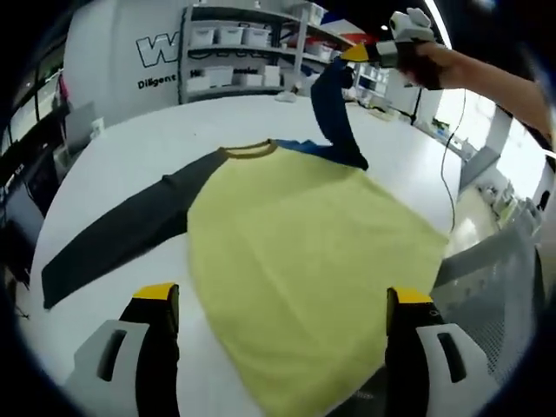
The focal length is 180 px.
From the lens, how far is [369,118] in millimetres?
965

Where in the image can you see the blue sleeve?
(334, 113)

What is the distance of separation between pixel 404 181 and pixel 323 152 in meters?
0.220

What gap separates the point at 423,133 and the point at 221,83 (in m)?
2.354

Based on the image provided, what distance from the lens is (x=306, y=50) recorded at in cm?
219.7

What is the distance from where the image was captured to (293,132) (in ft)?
1.662

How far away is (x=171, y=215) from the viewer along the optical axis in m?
0.217

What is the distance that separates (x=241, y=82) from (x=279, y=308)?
2651 millimetres

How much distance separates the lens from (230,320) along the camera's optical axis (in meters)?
0.141

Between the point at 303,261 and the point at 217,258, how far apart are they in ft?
0.312

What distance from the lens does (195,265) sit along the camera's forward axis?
177 mm

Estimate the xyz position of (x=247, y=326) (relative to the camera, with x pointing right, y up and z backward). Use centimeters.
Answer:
(-3.1, -10.6, -13.9)

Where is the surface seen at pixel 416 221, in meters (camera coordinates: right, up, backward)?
(0.249, -0.024, -0.274)

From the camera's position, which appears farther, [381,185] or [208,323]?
[381,185]

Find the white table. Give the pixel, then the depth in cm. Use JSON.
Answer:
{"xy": [130, 156], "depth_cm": 33.7}

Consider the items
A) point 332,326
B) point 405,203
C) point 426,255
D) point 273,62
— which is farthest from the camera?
point 273,62

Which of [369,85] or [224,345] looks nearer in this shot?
[224,345]

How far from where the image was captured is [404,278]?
0.187 m

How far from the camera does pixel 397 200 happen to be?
0.313m
